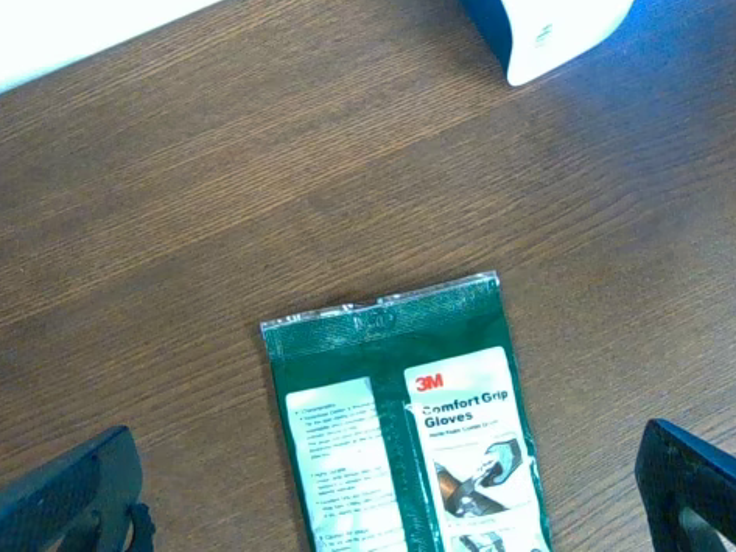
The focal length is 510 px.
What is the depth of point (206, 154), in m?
0.33
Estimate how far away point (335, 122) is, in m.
0.33
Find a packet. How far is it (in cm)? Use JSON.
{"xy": [410, 437], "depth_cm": 28.5}
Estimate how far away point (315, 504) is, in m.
0.28
